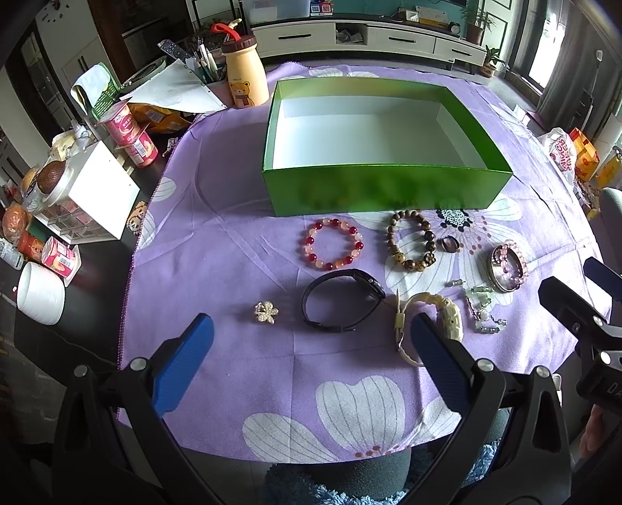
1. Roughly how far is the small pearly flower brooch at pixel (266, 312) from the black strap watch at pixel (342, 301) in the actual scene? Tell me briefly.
Somewhere around 7 cm.
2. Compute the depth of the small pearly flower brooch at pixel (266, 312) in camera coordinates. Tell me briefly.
I'd say 21 cm.
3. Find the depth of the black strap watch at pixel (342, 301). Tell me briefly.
Looks like 22 cm.
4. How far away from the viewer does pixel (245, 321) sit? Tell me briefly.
The camera is 21 cm from pixel (245, 321).
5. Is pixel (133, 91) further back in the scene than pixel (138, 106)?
Yes
